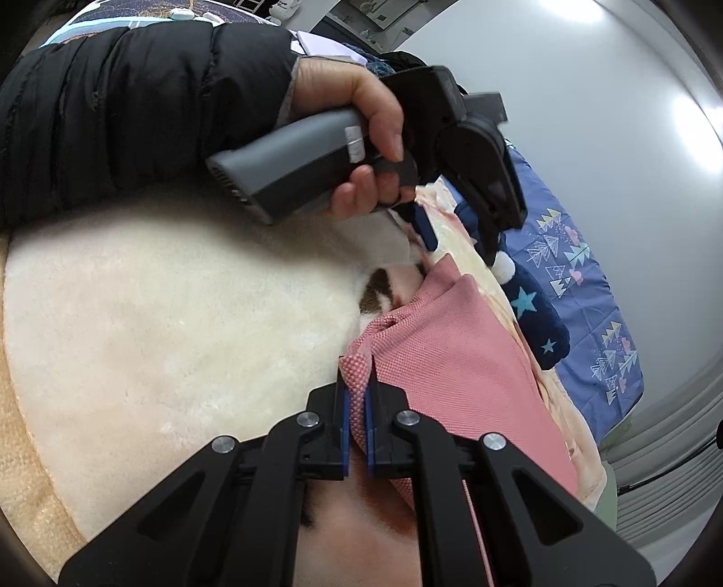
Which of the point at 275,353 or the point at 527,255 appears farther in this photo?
the point at 527,255

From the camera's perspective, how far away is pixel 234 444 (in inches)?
2.46

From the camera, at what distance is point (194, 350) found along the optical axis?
0.285 feet

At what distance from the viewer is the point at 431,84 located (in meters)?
0.102

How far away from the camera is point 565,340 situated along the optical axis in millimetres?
371

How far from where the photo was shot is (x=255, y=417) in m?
0.090

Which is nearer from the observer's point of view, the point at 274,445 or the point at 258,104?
the point at 274,445

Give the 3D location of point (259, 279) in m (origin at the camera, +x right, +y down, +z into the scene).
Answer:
(-0.047, -0.004, 0.123)

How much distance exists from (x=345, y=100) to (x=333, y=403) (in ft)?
0.462

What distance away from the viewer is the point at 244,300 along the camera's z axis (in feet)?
0.370

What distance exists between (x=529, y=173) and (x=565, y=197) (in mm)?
209

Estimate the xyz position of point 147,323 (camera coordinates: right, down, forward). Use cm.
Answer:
(-7.8, 1.3, 7.8)

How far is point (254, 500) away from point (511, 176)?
180 millimetres

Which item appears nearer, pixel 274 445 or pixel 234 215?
pixel 274 445

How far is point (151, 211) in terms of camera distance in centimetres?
9.7

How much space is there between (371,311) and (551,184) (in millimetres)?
1278

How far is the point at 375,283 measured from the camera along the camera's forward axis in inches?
7.09

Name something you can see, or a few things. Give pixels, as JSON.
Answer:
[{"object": "black padded sleeve", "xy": [136, 113]}]
